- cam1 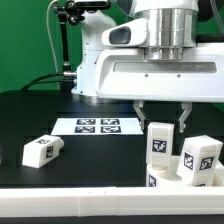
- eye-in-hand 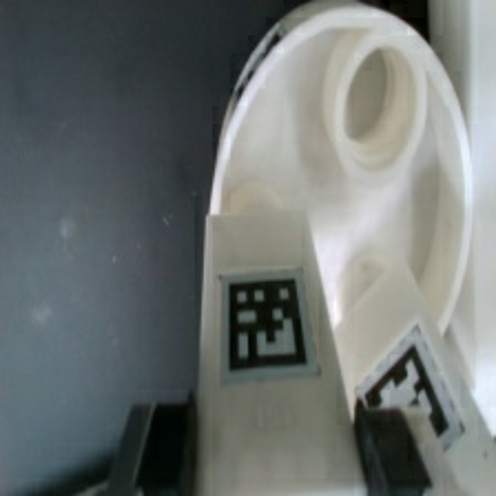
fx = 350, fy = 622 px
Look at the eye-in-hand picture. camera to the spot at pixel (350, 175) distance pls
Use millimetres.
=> 147 mm
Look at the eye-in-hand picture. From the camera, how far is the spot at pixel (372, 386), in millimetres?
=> 128 mm
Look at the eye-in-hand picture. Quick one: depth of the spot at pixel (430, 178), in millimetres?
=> 149 mm
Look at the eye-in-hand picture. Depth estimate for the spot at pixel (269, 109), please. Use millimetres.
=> 145 mm
